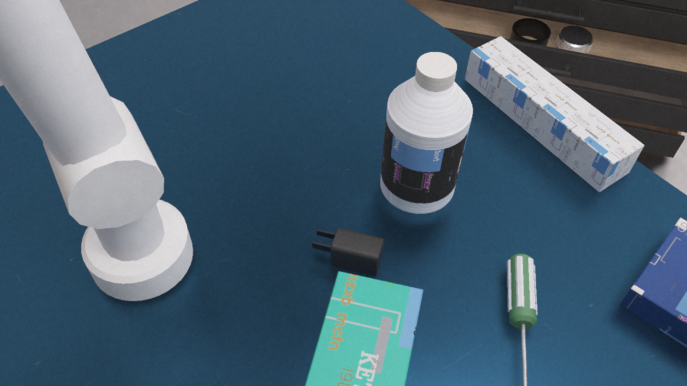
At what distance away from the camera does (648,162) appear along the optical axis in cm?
163.7

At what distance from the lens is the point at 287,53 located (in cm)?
70.8

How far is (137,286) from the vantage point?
19.66 inches

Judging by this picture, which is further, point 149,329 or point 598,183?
point 598,183

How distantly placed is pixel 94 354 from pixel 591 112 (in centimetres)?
47.3

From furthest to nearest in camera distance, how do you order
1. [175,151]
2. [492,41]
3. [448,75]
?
1. [492,41]
2. [175,151]
3. [448,75]

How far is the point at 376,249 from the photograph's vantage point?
51.8 cm

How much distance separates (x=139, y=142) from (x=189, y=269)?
5.61 inches

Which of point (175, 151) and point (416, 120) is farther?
point (175, 151)

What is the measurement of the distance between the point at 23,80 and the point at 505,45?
466 mm

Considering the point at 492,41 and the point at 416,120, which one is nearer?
the point at 416,120

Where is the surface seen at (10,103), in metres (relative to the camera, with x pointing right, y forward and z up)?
(-0.334, 0.654, 0.090)

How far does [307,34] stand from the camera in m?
0.73

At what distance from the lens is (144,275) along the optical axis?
495 millimetres

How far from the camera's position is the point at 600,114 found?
60.2cm

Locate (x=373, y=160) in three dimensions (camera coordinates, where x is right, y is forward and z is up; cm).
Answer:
(2.8, 61.5, 3.1)

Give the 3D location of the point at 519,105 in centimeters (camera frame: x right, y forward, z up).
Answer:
(17.0, 63.2, 8.5)

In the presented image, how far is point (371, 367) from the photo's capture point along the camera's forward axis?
0.41 meters

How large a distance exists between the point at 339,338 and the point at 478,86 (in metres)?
0.35

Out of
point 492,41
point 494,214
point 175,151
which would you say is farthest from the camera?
point 492,41

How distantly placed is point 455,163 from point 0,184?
40.6cm

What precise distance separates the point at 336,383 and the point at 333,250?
139mm

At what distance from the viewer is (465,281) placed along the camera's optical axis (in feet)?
1.76
